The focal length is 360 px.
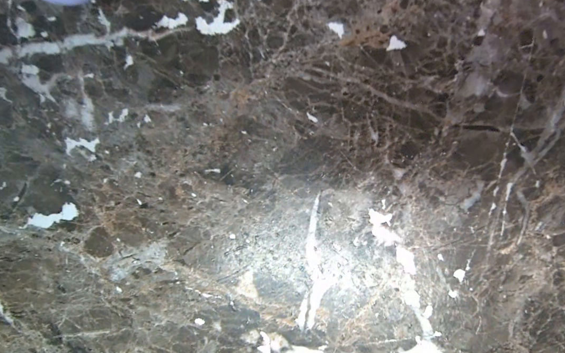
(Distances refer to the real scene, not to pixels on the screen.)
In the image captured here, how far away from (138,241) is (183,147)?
0.057 meters

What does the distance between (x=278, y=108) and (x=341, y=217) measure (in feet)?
0.197

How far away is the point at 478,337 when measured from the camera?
17.2 cm

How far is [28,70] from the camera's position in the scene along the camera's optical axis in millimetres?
211

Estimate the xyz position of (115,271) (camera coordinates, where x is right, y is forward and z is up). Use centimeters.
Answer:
(-9.1, 22.1, -5.0)

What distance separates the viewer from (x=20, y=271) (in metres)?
0.237

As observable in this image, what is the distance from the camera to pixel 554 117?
145 mm

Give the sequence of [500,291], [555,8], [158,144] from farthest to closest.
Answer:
1. [158,144]
2. [500,291]
3. [555,8]

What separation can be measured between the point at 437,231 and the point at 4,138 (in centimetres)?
23.3

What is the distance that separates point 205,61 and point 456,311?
0.572 feet

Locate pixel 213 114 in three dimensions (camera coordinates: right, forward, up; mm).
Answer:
(-32, 189, 29)

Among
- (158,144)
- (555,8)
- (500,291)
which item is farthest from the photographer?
(158,144)

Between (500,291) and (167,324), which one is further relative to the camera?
(167,324)

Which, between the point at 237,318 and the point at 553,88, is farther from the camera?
the point at 237,318

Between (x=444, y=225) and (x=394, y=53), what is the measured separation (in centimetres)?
8.2

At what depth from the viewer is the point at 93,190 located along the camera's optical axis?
214 millimetres

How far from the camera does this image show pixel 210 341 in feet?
0.702

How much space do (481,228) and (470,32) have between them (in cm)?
8.8

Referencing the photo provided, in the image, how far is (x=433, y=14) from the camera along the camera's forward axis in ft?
0.501

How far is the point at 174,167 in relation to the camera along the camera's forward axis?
200mm

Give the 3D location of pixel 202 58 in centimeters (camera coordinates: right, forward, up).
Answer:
(-3.7, 18.5, 5.4)

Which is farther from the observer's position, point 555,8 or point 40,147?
point 40,147

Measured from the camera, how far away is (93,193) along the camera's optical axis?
21.5cm
